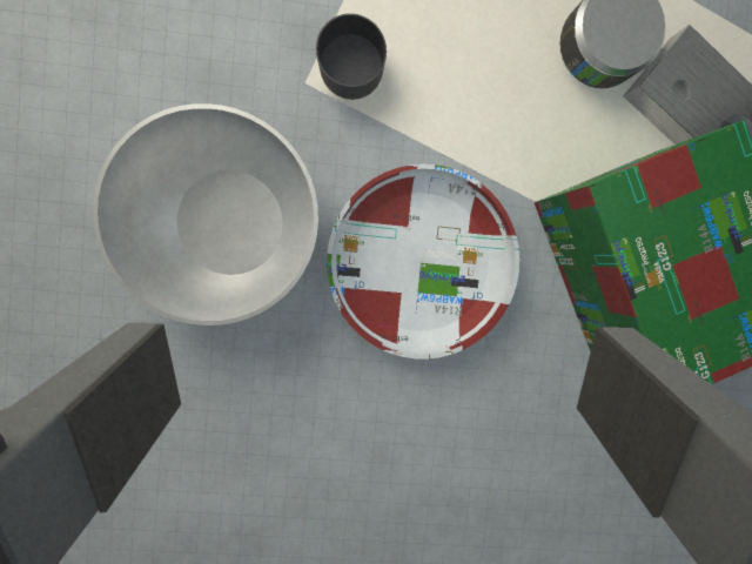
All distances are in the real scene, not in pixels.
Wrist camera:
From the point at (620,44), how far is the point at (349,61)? 245 millimeters.
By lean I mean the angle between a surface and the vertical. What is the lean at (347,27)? 2°.
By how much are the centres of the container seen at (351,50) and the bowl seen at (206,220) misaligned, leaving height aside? 187 millimeters.
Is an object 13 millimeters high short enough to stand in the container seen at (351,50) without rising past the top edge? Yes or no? Yes.
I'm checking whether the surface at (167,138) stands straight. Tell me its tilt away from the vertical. 25°.
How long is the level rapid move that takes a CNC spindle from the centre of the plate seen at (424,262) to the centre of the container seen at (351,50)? 197 millimeters.
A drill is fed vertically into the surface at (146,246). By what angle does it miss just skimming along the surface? 38°.
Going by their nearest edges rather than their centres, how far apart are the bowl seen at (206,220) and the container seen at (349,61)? 72 millimeters.
